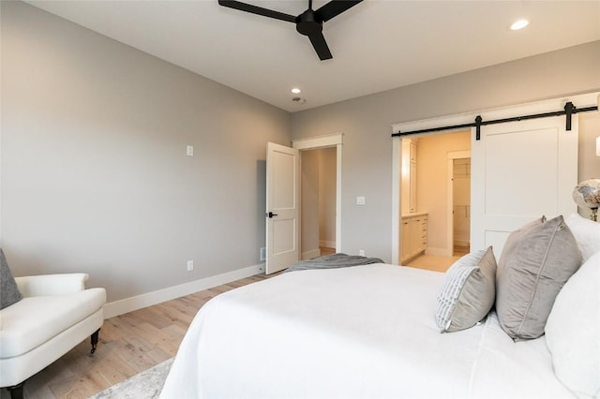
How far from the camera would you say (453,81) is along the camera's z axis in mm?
3375

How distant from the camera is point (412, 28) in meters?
2.46

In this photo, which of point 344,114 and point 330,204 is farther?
point 330,204

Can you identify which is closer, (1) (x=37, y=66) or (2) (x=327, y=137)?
(1) (x=37, y=66)

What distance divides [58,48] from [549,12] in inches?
164

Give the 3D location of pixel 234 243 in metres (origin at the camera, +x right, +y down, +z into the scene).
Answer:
(-0.94, 0.64, 3.92)

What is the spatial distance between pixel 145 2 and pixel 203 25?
46 cm

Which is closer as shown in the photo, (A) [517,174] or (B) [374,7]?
(B) [374,7]

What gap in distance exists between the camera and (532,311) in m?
0.98

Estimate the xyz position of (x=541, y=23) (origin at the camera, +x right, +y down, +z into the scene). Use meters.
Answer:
(2.11, -1.53, 2.38)

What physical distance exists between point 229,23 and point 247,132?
1789 millimetres

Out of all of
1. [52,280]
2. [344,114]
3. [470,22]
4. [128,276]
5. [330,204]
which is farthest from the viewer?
[330,204]

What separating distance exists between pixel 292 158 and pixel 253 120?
0.90 m

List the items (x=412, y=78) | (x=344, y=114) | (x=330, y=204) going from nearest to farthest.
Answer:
(x=412, y=78) < (x=344, y=114) < (x=330, y=204)

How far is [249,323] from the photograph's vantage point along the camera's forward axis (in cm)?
123

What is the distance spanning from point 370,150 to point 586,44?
7.73ft

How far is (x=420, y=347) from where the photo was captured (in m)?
0.96

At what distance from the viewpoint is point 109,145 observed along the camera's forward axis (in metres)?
2.68

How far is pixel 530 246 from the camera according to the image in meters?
1.05

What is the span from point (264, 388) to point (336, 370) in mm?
339

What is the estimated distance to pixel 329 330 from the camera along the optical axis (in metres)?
1.08

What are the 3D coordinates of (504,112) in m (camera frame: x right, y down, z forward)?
(2.28, -0.97, 3.04)

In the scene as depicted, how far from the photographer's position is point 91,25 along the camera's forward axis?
2.49m
